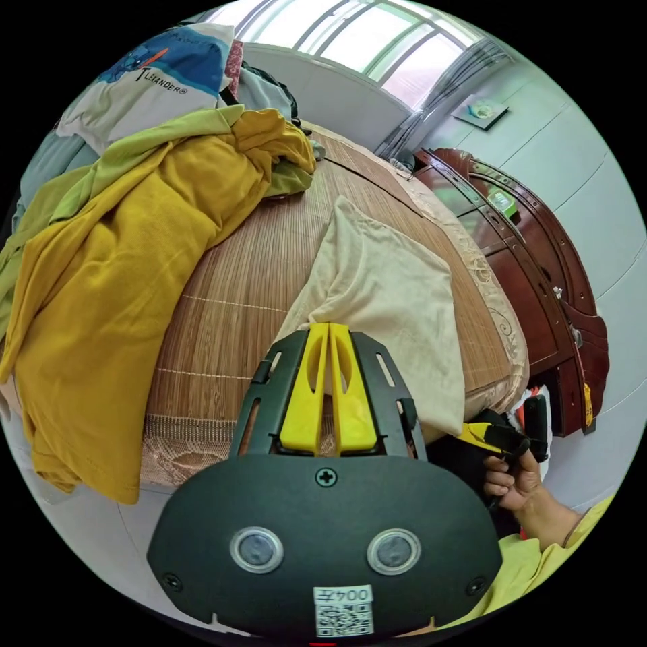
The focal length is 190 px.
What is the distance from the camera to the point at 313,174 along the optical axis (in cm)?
55.6

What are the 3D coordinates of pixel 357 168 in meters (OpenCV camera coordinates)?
(0.173, -0.935, 0.857)

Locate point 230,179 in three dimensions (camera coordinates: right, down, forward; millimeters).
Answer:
(-163, -251, 233)

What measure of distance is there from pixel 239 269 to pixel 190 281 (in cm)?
7.9

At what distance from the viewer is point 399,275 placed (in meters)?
0.41

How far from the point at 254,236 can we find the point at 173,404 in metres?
0.30

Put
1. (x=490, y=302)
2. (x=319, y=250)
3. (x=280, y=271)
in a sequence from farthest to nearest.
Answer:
(x=490, y=302)
(x=319, y=250)
(x=280, y=271)

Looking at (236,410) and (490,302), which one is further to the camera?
(490,302)

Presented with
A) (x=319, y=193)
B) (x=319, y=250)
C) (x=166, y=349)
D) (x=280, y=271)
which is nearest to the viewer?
(x=166, y=349)

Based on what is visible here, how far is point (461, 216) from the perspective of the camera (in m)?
1.27

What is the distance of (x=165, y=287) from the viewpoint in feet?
0.47

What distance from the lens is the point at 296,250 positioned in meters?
0.34

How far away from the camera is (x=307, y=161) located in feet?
1.31

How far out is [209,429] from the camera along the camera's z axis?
16.2 centimetres

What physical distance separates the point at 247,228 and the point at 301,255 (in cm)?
12.1

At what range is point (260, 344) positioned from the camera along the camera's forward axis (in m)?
0.23

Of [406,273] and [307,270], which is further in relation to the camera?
[406,273]

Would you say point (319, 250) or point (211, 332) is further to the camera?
point (319, 250)

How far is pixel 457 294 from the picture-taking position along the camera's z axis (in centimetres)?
66.4

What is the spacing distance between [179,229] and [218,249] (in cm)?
11.3

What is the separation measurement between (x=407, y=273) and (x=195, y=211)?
0.45 meters

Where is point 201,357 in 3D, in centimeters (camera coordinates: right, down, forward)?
(-14.7, 3.2, 19.1)

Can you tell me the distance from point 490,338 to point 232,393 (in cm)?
100.5
